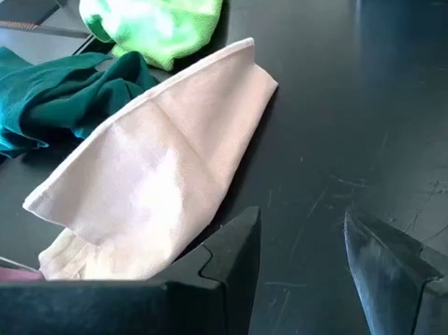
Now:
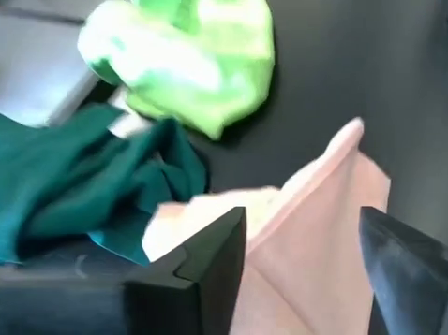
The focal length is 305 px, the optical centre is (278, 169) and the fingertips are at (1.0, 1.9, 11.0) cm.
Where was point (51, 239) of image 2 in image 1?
[43, 129]
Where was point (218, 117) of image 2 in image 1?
[170, 54]
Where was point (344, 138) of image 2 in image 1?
[236, 44]
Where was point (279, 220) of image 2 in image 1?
[173, 82]
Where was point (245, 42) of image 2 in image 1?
[198, 4]
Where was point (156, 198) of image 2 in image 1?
[119, 106]
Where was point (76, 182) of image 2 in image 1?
[64, 93]
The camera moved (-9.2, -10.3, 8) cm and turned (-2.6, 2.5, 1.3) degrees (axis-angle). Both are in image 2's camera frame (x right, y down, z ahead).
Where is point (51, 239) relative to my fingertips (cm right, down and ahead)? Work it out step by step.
Same point in image 1: (43, 129)
Lens distortion: small
Without the rotation = (43, 129) rotated by (2.6, -2.5, -1.3) degrees = (18, 119)
Parallax in y = 119 - 239 = -120 px
Pixels from centre = 119 - 169 = -50 px
Depth = (focal length · move down - pixels from centre · move ahead) / parallax = (305 · (-10.3) - (-50) · 8) / (-120) = (-3141.5 - (-400)) / (-120) = -2741.5 / (-120) = 22.8 cm
Right of the camera ≈ -17.3 cm
Down from the camera ≈ 5.3 cm
Offset = (right, down, depth) - fingertips = (-17.3, 5.3, 22.8) - (1.0, 1.9, 11.0) = (-18.3, 3.4, 11.8) cm
Between the fingers? no
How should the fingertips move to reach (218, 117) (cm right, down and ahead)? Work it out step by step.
Same point in image 1: (170, 54)
Lens distortion: small
Without the rotation = (170, 54) rotated by (2.6, -2.5, -1.3) degrees = (150, 39)
Parallax in y = 39 - 117 = -78 px
Pixels from centre = 39 - 169 = -130 px
Depth = (focal length · move down - pixels from centre · move ahead) / parallax = (305 · (-10.3) - (-130) · 8) / (-78) = (-3141.5 - (-1040)) / (-78) = -2101.5 / (-78) = 26.9 cm
Right of the camera = (x - centre x) · depth / focal length = (218 - 278) · 26.9 / 305 = -5.3 cm
Down from the camera = (y - centre y) · depth / focal length = (117 - 169) · 26.9 / 305 = -4.6 cm
Offset = (right, down, depth) - fingertips = (-5.3, -4.6, 26.9) - (1.0, 1.9, 11.0) = (-6.3, -6.5, 15.9) cm
Between the fingers? no
